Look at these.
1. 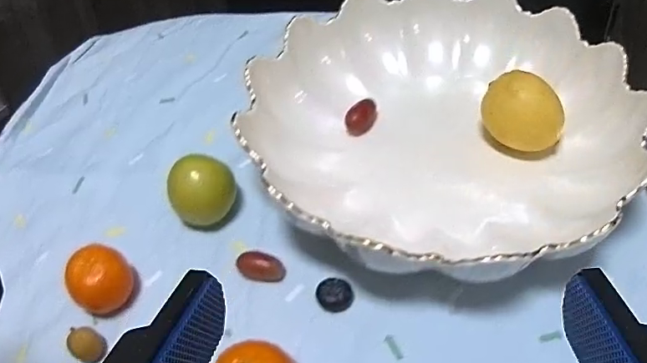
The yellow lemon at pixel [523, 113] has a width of 0.065 m.
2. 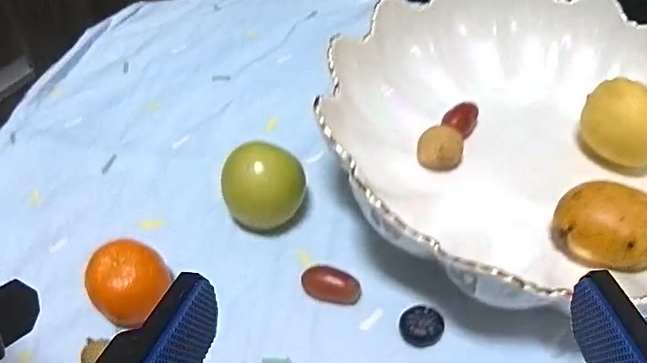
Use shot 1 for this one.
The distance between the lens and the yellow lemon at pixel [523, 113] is 0.353 m.
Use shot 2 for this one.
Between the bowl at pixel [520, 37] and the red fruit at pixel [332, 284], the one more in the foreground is the red fruit.
